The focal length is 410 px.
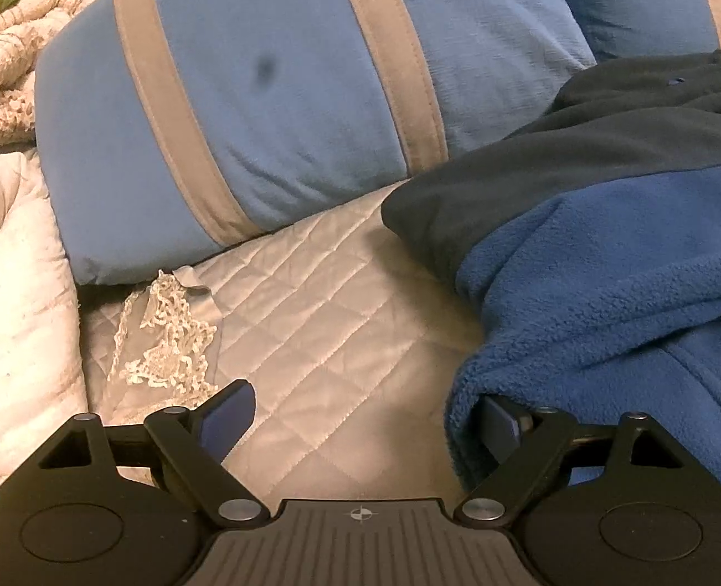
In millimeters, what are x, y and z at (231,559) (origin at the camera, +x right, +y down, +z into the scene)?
(-19, 38, 48)

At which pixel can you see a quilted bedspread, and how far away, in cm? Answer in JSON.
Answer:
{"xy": [320, 323], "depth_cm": 25.8}

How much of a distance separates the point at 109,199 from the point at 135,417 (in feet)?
0.663

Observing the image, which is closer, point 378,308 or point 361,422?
point 361,422

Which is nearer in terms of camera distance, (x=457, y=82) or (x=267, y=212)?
(x=457, y=82)

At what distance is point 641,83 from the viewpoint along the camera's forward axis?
0.247 meters

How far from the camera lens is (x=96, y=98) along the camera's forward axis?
29.0 cm

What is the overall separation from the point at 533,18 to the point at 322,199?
0.253 meters

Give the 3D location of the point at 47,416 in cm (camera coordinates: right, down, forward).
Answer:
(-25.2, 9.9, 24.6)

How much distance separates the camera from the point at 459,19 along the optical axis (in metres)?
0.273

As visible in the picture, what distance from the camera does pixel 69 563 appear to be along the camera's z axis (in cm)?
3.8

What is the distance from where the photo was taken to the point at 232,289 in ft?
1.107

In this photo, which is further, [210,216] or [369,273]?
[210,216]

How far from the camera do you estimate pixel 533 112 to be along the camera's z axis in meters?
0.304

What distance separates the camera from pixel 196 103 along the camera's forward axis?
0.295 metres

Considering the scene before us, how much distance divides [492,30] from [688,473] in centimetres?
33.8

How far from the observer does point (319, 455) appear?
18.1 centimetres

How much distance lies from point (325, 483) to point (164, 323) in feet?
0.713
